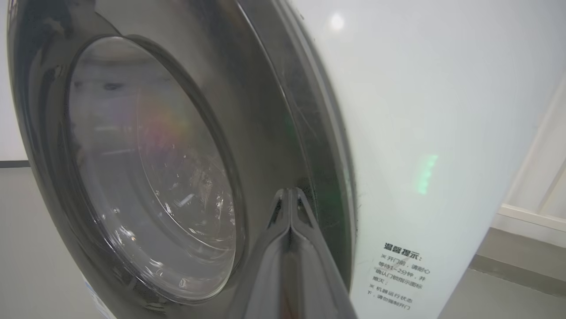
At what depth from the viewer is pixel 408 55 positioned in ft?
0.388

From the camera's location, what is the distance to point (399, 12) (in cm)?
11.4

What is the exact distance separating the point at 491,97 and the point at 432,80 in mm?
28

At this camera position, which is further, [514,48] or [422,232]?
[422,232]

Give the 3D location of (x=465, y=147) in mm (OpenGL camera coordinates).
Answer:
(102, 16, -116)

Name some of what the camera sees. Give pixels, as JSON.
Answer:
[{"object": "sticker", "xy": [400, 279]}]

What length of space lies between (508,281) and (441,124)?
3.274ft

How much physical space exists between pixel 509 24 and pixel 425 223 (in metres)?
0.113

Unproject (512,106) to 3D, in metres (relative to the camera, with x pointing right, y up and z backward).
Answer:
(0.111, 0.034, -0.098)

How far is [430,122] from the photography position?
121 mm

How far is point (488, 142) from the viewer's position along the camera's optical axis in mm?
109

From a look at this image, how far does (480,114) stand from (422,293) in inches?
5.15

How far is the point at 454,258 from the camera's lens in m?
0.139

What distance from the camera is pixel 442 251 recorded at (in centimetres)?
14.3

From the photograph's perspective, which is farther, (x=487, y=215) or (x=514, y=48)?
(x=487, y=215)

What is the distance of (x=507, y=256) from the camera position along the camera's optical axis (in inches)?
29.95

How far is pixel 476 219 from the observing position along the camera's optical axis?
124 mm

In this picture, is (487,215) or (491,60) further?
(487,215)
